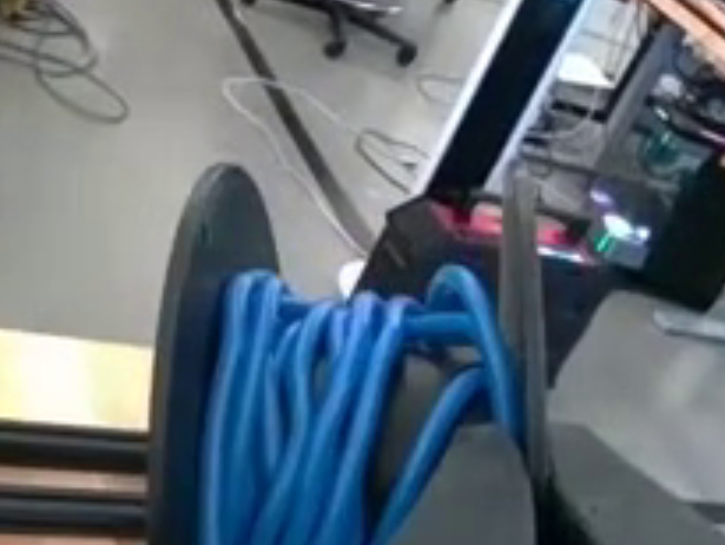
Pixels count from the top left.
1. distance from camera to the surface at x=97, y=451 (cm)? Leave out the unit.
69.7
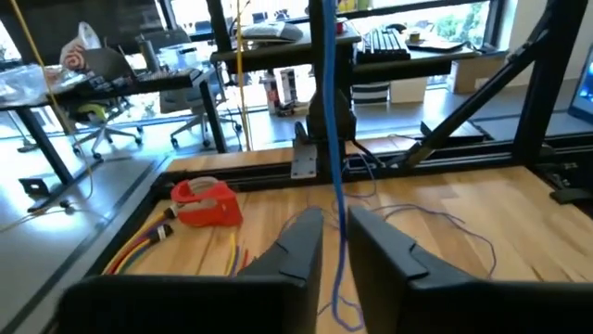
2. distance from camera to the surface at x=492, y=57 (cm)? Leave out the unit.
300.2
